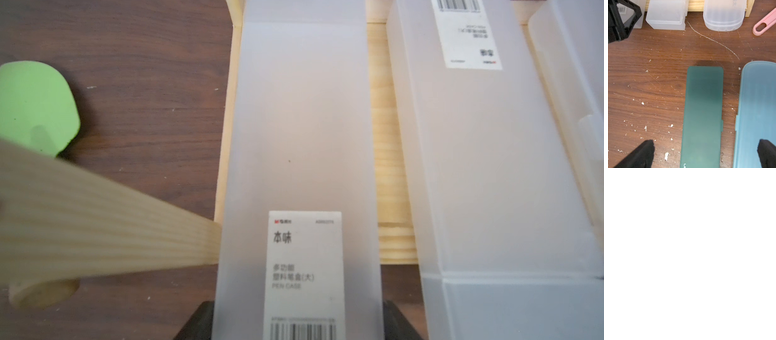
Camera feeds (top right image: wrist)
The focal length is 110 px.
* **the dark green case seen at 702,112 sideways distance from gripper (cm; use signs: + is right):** 0.3
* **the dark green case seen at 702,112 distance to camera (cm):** 21.2
